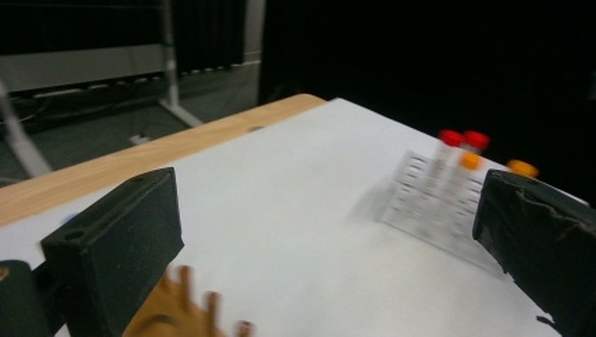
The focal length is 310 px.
distance from camera to the blurred rack at (175, 312):
234 mm
distance from camera to the spot at (561, 304):
65 mm
distance from camera to the spot at (443, 222):
351 mm
